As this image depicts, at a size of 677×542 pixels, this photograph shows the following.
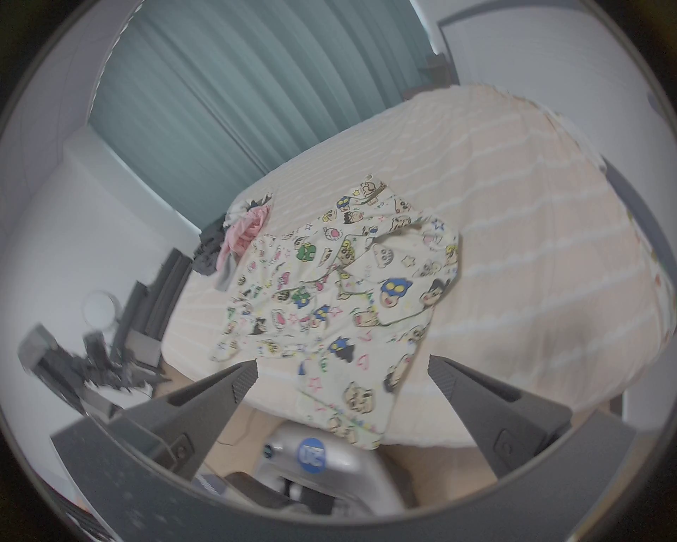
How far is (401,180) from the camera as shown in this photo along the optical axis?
419 millimetres

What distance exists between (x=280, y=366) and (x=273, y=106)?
1.726 m

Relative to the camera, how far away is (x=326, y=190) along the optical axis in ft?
2.019

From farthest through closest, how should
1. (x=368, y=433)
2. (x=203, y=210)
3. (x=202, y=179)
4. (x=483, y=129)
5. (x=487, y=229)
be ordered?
(x=203, y=210) → (x=202, y=179) → (x=483, y=129) → (x=487, y=229) → (x=368, y=433)

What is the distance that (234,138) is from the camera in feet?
4.268

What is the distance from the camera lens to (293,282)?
42.1cm

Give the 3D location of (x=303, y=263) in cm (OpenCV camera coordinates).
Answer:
(-8.4, -1.8, 43.4)

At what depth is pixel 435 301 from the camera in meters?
0.241

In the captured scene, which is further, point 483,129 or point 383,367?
point 483,129

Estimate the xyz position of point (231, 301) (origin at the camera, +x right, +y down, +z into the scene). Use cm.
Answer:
(-33.0, 9.5, 51.5)

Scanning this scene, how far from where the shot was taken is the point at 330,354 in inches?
10.85

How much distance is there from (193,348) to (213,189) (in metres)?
1.945

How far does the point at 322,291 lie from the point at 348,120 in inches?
58.86

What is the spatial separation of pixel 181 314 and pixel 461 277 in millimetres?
1197

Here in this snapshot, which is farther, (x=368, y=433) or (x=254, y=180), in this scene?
(x=254, y=180)

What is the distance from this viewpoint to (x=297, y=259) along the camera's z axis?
17.41 inches

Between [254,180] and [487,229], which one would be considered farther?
[254,180]

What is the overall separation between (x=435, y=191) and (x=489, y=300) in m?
0.247

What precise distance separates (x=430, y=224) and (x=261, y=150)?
1755mm

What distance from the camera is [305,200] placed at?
2.162 ft

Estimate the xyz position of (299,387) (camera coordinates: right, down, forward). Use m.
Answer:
(-0.065, 0.196, 0.272)

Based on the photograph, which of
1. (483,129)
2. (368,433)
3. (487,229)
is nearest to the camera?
(368,433)

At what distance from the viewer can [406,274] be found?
0.294 meters
